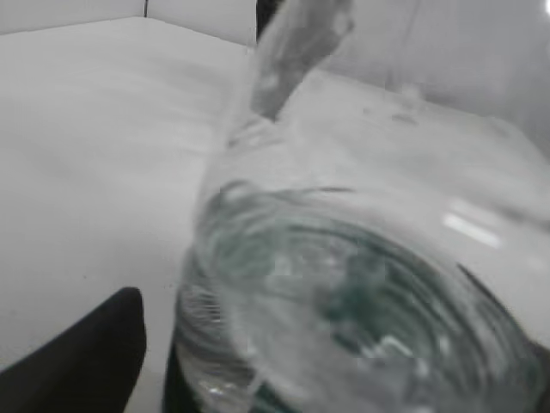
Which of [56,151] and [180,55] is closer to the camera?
[56,151]

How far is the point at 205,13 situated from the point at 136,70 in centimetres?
26.8

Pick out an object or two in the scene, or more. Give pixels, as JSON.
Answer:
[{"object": "bottle", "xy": [344, 284]}]

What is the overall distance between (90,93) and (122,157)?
10.8cm

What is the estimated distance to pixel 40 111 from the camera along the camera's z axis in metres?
0.289

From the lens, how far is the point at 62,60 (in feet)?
1.284

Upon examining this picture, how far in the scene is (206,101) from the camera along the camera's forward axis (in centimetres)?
38.7

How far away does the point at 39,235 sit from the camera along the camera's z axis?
183mm

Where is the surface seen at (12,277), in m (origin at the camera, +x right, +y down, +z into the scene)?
(-0.098, 0.032, 0.159)

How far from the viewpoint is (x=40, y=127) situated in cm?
26.8

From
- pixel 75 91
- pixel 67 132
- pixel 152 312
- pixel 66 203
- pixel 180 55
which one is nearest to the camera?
pixel 152 312

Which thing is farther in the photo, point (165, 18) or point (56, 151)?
point (165, 18)

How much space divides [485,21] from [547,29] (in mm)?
79

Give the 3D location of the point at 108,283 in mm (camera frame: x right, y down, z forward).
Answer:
(-67, 36, 170)

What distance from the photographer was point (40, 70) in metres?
0.356

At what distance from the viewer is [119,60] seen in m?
0.432

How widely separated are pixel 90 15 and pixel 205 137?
348mm

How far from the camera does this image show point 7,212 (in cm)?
19.0
